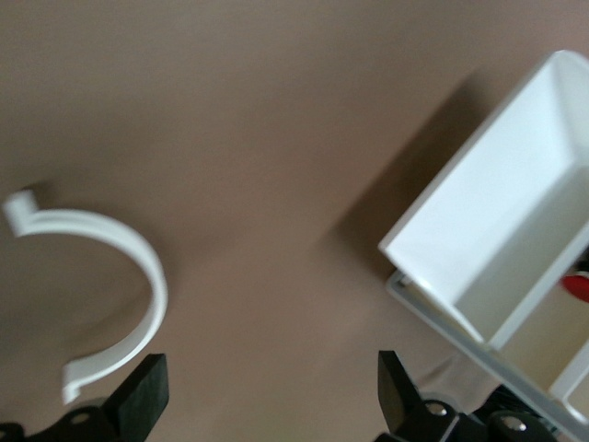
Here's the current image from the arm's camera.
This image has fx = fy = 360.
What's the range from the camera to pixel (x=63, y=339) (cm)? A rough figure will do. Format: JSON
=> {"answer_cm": 32}
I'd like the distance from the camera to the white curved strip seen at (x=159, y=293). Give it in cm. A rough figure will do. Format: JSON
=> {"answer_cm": 33}
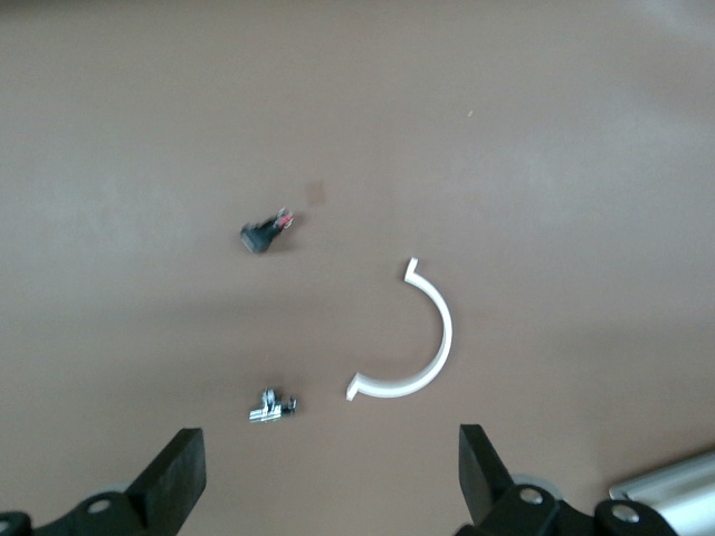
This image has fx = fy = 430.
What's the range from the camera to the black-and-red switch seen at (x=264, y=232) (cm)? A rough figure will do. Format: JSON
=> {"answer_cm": 52}
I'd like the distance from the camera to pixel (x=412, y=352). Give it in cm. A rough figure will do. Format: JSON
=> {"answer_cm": 56}
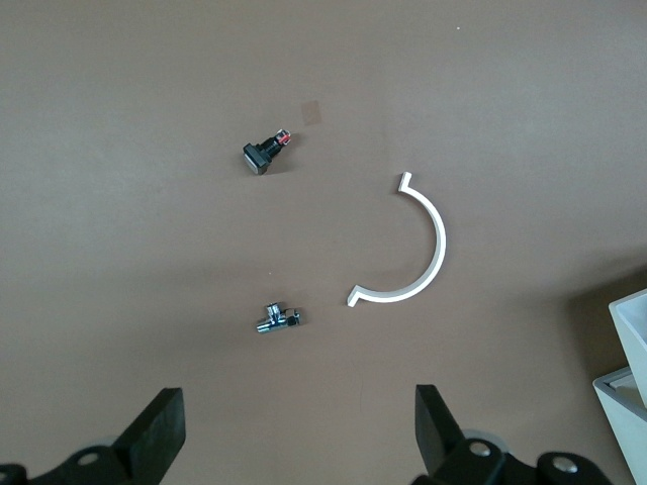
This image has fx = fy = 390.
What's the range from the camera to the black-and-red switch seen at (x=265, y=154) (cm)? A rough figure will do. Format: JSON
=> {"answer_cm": 49}
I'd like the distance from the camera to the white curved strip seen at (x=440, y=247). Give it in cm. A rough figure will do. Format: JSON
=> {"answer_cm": 52}
